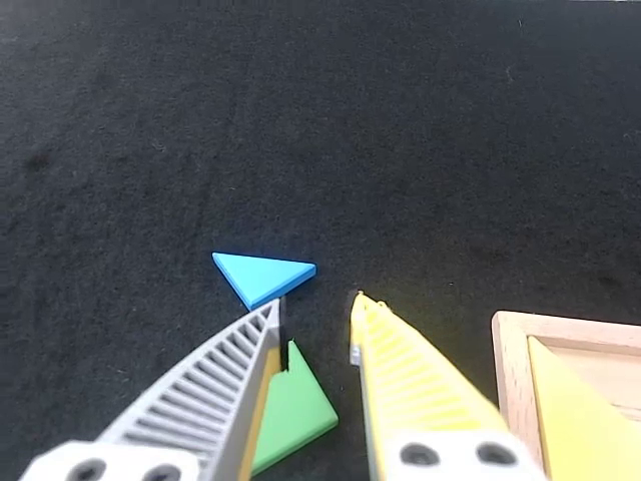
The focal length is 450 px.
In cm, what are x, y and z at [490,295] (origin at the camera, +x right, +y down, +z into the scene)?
(6.9, 2.3, 17.4)

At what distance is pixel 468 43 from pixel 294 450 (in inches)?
9.75

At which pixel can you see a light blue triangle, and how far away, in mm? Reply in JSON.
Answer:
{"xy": [265, 276], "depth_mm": 172}

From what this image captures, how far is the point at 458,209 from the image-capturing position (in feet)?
0.65

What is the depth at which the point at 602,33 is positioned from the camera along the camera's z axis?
10.97 inches

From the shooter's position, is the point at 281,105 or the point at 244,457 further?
the point at 281,105

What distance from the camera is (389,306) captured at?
0.17m

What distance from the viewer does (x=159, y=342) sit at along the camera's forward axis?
0.541ft

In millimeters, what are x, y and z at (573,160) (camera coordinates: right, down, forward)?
(124, -35, 215)

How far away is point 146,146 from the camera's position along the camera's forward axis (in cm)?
22.8

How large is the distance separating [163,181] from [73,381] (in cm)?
9.4

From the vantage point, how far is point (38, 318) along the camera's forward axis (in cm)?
17.1

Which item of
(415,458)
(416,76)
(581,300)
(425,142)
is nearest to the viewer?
(415,458)

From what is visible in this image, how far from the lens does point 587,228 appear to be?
0.19 meters

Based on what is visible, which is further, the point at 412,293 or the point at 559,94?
the point at 559,94

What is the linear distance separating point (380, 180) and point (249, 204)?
0.199ft

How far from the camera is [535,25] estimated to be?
11.24 inches

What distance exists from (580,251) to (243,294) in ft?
0.45
